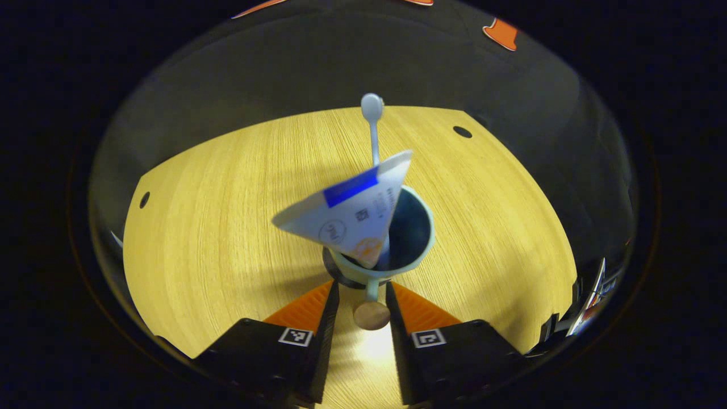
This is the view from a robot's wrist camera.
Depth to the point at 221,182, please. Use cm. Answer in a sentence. It's about 26.4 centimeters away.
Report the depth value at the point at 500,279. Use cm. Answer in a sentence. That's 21.5 centimeters.
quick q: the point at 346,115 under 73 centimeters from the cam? yes
